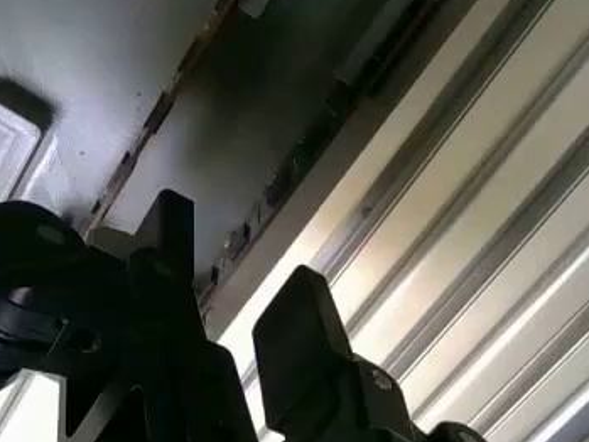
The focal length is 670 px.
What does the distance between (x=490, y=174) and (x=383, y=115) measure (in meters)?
0.039

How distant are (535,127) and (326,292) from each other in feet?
0.294

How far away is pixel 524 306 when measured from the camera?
215 millimetres

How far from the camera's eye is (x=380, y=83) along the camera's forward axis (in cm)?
15.4

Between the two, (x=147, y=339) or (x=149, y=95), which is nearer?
(x=147, y=339)

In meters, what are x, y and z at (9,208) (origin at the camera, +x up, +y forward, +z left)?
(0.002, 0.105, 0.047)

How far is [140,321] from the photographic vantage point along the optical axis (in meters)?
0.099

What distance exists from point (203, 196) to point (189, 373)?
9.9cm

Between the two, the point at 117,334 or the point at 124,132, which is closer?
the point at 117,334

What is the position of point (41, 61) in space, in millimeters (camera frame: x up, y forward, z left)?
(39, 162, 62)

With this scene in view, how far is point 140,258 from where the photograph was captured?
0.113m

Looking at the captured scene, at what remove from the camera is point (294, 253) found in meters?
0.198

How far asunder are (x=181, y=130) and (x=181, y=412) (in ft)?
0.351

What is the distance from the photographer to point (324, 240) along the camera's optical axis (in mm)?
198

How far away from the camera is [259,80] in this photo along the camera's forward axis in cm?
17.2

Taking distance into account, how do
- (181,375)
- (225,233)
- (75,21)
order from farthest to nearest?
(225,233)
(75,21)
(181,375)

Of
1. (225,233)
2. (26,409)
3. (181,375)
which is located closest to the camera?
(181,375)

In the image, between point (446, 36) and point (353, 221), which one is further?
point (353, 221)

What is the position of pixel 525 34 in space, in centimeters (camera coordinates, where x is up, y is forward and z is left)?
(4.7, 18.5, -5.9)

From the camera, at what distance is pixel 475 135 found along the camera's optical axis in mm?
193

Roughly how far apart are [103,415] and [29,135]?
0.090 metres

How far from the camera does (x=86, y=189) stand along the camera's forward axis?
17.5 centimetres

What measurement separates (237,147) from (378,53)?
0.045 meters
